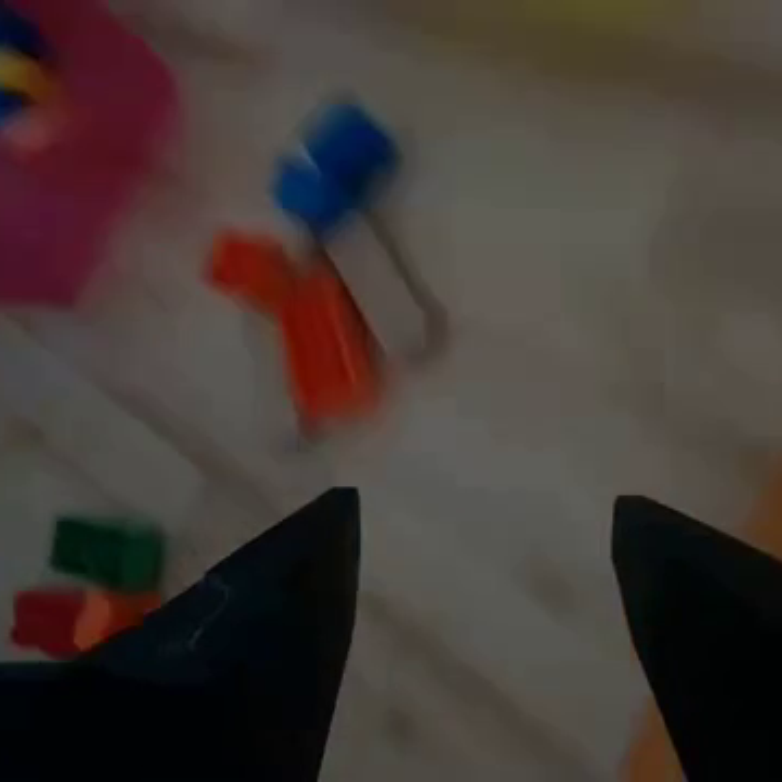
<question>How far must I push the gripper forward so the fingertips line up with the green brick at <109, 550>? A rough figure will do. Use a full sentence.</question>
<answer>Looking down the gripper's axis, the fingertips are behind the green brick at <109, 550> by 23 centimeters.</answer>
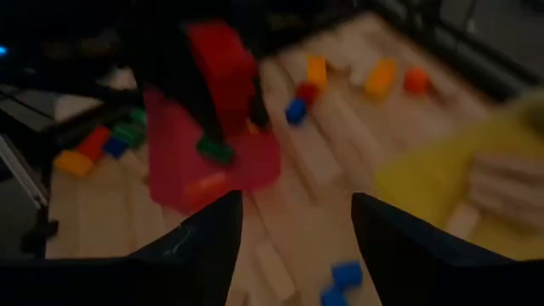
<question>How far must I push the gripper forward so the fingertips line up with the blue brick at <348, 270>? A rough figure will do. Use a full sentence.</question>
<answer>Looking down the gripper's axis, the fingertips are behind the blue brick at <348, 270> by 14 centimeters.</answer>
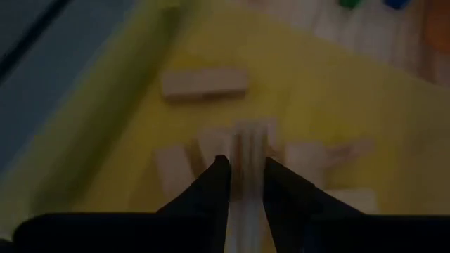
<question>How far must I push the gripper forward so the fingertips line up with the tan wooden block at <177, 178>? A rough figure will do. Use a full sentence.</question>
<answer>Looking down the gripper's axis, the fingertips are behind the tan wooden block at <177, 178> by 5 centimeters.</answer>
